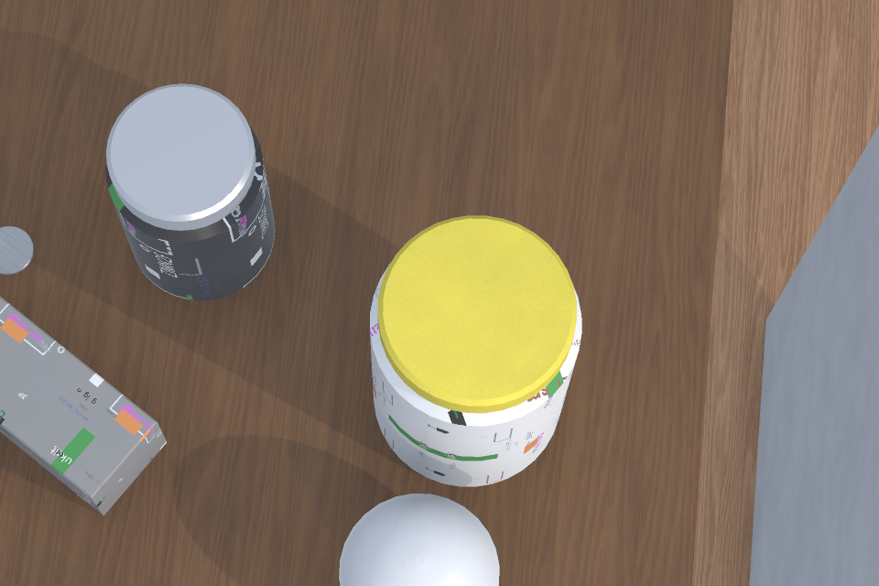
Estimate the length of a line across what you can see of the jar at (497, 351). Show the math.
Physical span: about 8.0 cm
Edge pixels: (371, 351), (578, 351)
Apparent span = 578 - 371 = 207 px
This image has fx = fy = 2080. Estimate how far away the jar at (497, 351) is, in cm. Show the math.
Distance from the camera = focal length * physical span / apparent span = 2080 * 8.0 / 207 = 80.4 cm
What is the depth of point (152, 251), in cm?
87.2
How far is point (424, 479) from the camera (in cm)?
91.1
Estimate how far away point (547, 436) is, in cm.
88.4
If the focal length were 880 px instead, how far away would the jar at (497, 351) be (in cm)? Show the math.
Distance from the camera = focal length * physical span / apparent span = 880 * 8.0 / 207 = 34.0 cm
